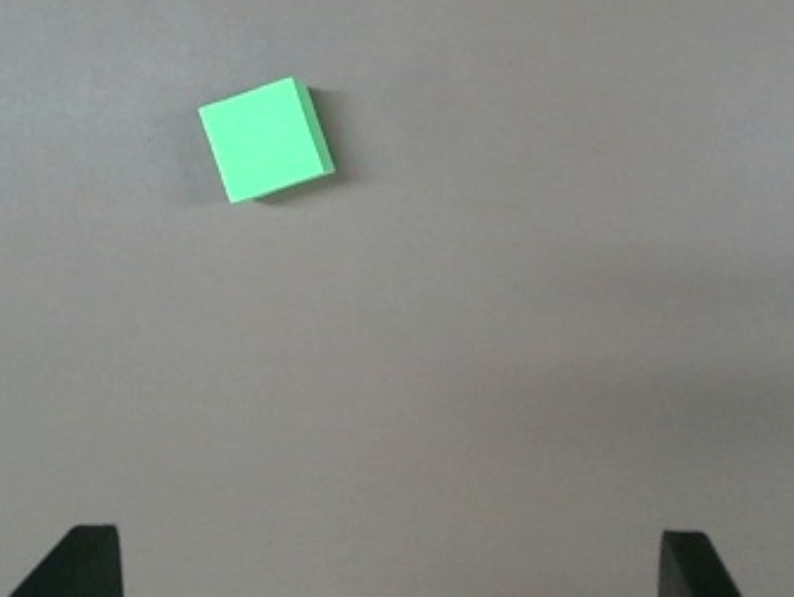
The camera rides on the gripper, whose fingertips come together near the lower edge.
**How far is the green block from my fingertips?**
41.7 cm.

